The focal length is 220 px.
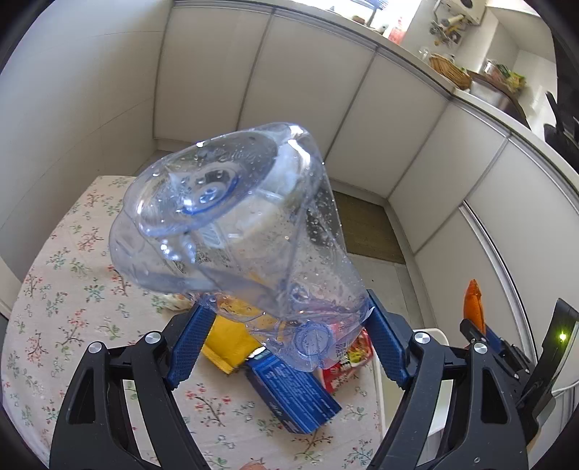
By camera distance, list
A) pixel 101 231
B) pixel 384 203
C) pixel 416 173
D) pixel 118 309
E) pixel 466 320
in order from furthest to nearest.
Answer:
pixel 384 203 > pixel 416 173 > pixel 101 231 > pixel 118 309 > pixel 466 320

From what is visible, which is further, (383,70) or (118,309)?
(383,70)

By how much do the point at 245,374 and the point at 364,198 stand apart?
1.040 metres

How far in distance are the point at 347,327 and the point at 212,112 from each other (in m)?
0.916

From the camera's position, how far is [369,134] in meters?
0.831

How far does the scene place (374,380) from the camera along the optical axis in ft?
0.911

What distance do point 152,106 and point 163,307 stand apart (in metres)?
0.872

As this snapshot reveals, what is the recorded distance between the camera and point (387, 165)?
933mm

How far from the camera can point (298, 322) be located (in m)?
0.095

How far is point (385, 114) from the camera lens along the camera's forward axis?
2.472 feet

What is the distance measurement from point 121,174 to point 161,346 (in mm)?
875

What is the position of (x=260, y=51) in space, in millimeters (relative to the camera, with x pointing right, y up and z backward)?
(-103, 652, -584)

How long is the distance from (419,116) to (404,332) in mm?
1000

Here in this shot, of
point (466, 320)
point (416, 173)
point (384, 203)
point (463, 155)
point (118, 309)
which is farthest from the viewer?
point (384, 203)

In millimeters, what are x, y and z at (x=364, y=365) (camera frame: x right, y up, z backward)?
(115, -199, -289)

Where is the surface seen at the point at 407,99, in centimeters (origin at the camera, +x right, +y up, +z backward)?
(47.8, 55.7, -69.1)

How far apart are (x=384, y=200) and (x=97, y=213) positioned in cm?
118.4

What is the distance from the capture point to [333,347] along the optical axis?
9.5 cm

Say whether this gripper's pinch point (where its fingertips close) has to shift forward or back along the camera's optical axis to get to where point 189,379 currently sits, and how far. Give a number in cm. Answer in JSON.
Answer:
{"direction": "forward", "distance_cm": 8.0}

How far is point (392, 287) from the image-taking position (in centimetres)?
78.5

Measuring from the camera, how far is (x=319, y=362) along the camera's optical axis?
96 millimetres

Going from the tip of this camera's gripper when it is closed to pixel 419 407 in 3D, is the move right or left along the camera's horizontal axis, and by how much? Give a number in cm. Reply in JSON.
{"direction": "right", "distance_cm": 3.6}

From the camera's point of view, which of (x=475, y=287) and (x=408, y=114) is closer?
(x=475, y=287)

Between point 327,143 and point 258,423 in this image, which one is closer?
point 258,423

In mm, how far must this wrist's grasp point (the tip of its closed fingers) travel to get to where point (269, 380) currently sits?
150

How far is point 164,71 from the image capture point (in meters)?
0.594

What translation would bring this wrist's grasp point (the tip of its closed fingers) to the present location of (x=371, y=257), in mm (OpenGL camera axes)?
(328, -49, -727)
